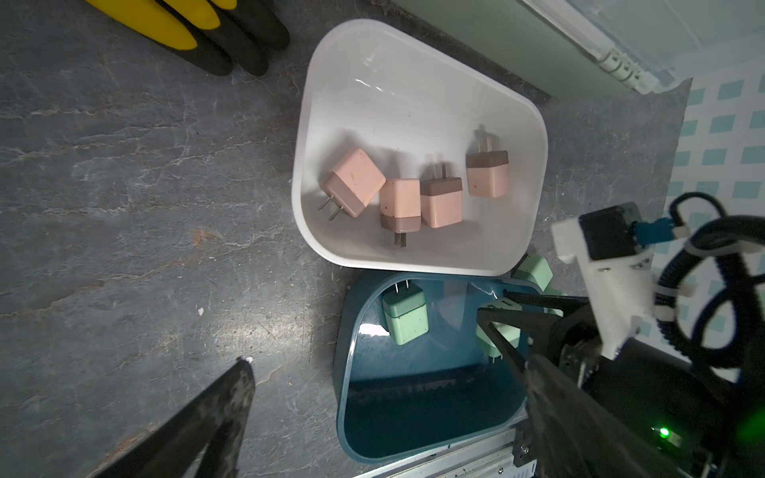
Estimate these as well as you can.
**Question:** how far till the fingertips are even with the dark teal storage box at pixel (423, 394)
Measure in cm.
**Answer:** 13.9 cm

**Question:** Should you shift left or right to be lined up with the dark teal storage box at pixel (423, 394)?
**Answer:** right

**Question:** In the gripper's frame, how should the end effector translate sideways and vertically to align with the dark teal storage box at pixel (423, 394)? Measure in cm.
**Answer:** 4.6 cm right and 21.4 cm down

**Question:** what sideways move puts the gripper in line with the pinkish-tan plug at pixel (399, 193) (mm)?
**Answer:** 14 mm right

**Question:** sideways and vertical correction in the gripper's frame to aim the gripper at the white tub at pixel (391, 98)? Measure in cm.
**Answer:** 0.7 cm right and 8.0 cm up

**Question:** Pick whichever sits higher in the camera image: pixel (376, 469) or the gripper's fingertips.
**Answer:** the gripper's fingertips

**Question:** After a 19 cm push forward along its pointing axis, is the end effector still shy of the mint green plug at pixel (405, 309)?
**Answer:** no

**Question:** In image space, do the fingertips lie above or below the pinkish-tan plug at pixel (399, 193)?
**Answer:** below

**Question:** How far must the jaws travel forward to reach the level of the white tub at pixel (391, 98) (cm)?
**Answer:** 22.5 cm

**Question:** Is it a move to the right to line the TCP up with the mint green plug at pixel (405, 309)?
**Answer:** yes

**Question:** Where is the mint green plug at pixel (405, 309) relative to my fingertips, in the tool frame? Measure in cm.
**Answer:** 2.1 cm right, 10.0 cm down and 14.7 cm forward

